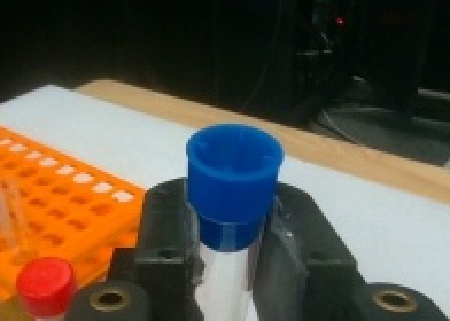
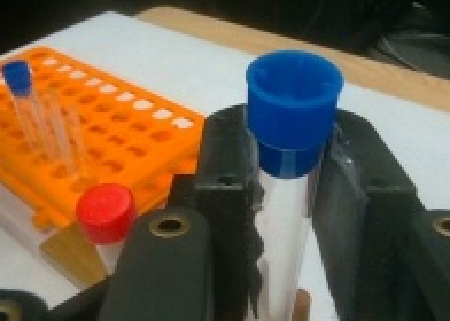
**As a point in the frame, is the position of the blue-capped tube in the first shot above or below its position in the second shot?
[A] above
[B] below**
[B] below

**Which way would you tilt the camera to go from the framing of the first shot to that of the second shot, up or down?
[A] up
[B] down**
[B] down

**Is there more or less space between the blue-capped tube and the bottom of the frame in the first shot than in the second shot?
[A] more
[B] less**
[B] less

